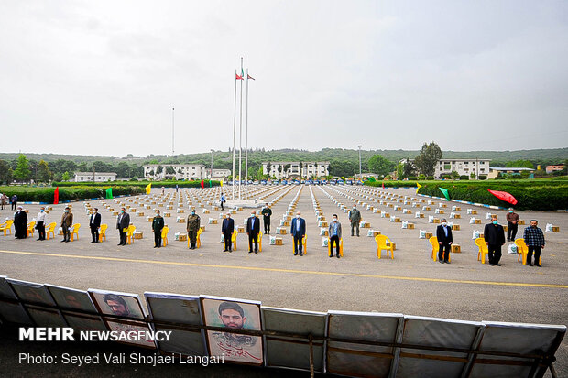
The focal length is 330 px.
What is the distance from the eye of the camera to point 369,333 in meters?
4.25

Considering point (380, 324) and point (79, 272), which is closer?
point (380, 324)

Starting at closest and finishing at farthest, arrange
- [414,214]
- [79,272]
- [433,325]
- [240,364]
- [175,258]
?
[433,325] → [240,364] → [79,272] → [175,258] → [414,214]

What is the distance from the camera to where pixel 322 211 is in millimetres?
30000

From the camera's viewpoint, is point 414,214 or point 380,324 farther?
point 414,214

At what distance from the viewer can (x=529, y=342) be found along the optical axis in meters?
4.02

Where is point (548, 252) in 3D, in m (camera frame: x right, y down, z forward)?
(10.94, 2.62, 13.69)

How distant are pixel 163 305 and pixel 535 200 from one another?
34.6m

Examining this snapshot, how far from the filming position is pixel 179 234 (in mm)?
16922

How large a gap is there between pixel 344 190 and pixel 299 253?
56473 millimetres

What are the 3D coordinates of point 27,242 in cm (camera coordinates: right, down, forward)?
(-1253, 260, 1617)

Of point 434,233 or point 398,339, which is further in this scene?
point 434,233

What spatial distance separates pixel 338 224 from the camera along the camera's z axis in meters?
12.9

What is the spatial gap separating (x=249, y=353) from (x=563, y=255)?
1416 cm

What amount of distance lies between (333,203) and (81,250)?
29708mm

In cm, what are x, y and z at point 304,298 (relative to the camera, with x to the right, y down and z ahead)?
(50, 268, 806)

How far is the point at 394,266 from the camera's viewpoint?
37.6 ft

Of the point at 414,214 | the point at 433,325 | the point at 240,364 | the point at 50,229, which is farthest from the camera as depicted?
the point at 414,214

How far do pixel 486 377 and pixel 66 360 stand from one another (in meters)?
6.00

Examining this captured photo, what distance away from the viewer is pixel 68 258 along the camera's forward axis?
1255 cm

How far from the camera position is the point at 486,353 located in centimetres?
409

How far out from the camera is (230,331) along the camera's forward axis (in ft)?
15.0

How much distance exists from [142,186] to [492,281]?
78894mm
